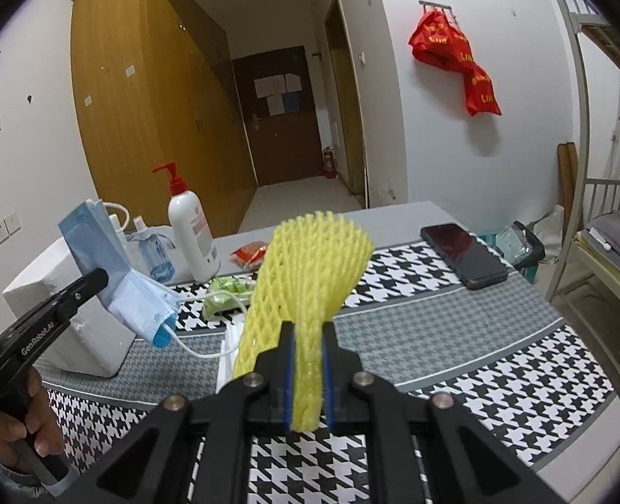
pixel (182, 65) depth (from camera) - 142.2 cm
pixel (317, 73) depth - 309.6 cm
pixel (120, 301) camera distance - 17.9 cm
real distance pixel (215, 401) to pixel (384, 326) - 23.5 cm
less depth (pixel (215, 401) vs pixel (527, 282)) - pixel (215, 401)
